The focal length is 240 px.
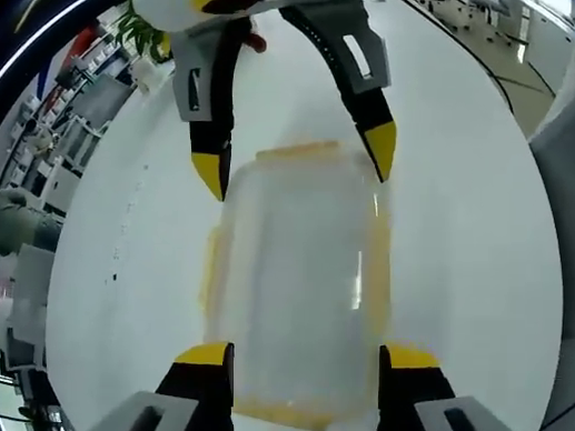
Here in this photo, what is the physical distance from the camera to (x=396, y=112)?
24.6cm

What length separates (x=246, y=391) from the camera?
157 mm

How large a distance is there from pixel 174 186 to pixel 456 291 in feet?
1.230

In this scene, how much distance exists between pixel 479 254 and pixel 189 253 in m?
0.303

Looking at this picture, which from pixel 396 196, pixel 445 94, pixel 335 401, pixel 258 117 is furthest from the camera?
pixel 258 117

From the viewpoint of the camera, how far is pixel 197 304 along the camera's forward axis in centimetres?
22.8

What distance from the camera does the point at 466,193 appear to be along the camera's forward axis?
0.177 m

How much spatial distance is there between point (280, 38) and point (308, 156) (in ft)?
1.444

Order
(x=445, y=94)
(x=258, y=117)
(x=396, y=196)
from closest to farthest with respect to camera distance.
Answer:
(x=396, y=196), (x=445, y=94), (x=258, y=117)

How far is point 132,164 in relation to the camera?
438 mm

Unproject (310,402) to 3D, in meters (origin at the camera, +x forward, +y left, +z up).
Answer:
(0.137, -0.015, -0.142)

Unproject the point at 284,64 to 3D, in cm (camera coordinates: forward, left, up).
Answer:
(38.2, 1.3, 28.8)

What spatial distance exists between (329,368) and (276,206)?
155 millimetres

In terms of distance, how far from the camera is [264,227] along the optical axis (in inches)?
8.89

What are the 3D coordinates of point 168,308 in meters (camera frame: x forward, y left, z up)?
(0.241, 0.146, -0.107)

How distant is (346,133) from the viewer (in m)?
0.255

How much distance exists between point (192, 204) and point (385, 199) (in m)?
0.232

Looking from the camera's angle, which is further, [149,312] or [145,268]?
[145,268]

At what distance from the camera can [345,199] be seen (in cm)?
21.2

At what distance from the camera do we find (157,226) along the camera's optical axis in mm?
307

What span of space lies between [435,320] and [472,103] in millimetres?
279

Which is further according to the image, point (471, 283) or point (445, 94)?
point (445, 94)

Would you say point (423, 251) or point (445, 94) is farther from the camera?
point (445, 94)
